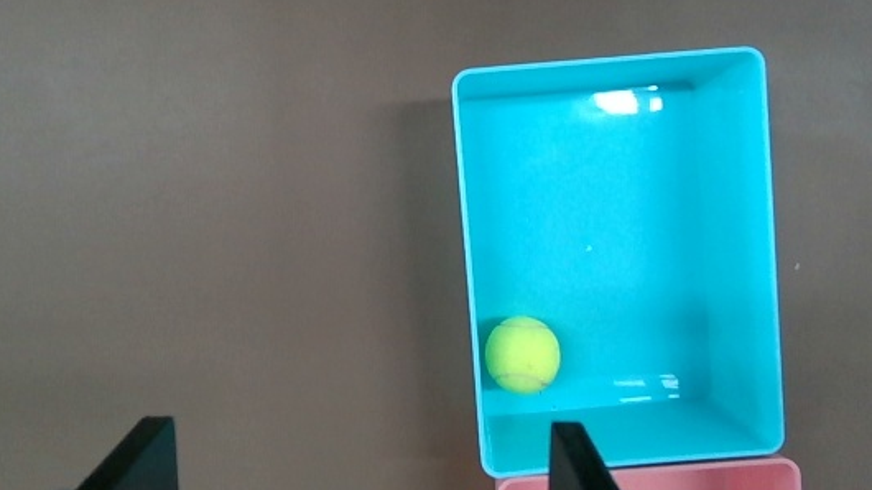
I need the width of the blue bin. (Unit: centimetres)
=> approximately 25.3 centimeters
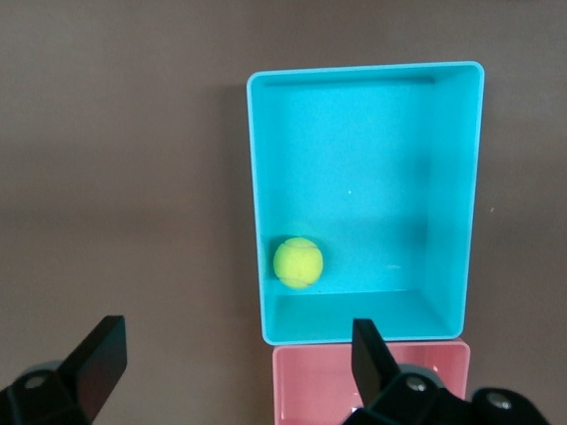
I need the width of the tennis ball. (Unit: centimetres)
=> approximately 6.6 centimeters
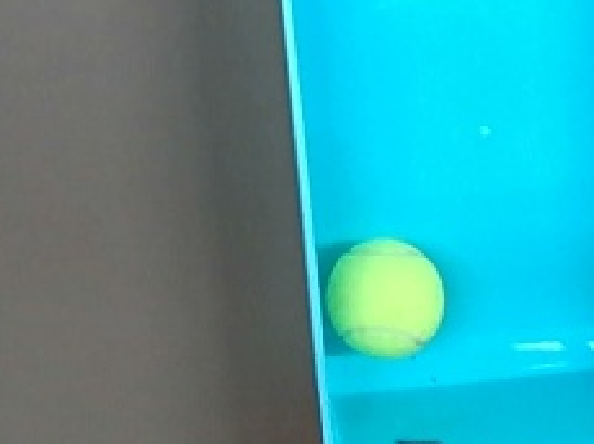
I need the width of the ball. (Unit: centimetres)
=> approximately 6.6 centimeters
